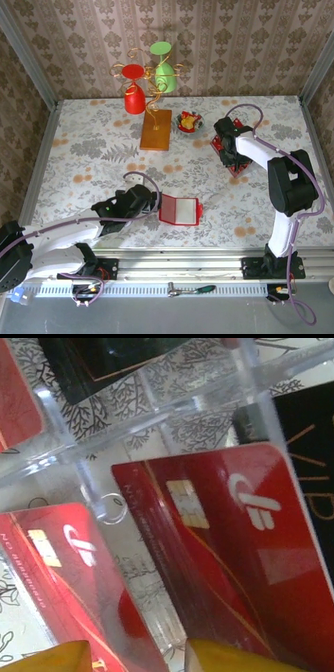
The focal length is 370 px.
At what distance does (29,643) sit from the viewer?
0.120 meters

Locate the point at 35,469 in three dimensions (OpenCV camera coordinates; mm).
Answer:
(-41, -11, 112)

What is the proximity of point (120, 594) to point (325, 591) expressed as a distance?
0.128 feet

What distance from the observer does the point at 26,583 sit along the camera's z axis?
0.363ft

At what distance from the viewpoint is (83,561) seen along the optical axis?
0.260 feet

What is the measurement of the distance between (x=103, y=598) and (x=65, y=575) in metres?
0.013

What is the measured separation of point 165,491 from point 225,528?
0.052ft

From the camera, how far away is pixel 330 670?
2.69 inches

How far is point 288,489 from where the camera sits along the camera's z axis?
5.4cm

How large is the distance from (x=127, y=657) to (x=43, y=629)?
44mm

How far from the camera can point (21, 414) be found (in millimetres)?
71

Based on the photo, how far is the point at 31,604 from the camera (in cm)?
11.8

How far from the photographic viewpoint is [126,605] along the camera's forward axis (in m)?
0.078

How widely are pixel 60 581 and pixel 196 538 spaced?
0.039 metres

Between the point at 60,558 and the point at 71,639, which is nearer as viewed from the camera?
the point at 60,558

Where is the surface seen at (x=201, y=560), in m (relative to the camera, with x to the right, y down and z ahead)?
(0.007, 0.012, 0.080)

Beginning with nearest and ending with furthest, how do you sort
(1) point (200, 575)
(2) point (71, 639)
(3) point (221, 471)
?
(3) point (221, 471), (1) point (200, 575), (2) point (71, 639)

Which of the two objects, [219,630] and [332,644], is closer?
[332,644]

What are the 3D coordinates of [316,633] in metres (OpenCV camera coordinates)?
(0.026, 0.022, 0.066)

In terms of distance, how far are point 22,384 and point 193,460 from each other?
35mm

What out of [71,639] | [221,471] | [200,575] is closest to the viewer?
[221,471]

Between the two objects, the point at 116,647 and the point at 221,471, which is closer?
the point at 221,471

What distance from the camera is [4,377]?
6.9 cm
